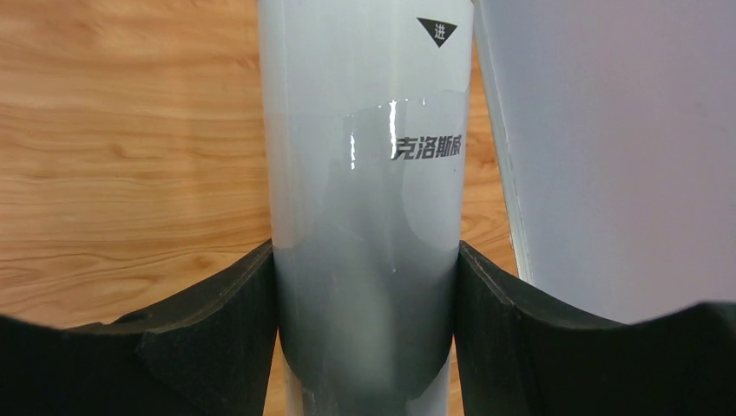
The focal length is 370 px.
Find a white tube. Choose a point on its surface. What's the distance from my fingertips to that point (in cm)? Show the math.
Where the fingertips would meet: pixel (349, 251), depth: about 14.9 cm
White tube: pixel (366, 60), depth: about 7.9 cm
Ahead = object depth - fingertip depth = 7.9 - 14.9 = -7.0 cm
Right of the fingertips: about 0.6 cm
Down from the fingertips: about -4.9 cm
Total distance = sqrt(ahead^2 + right^2 + down^2) = sqrt((-7.0)^2 + 0.6^2 + (-4.9)^2) = 8.6 cm
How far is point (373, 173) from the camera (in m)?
0.087
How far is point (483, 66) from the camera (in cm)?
40.4
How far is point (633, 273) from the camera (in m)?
0.315
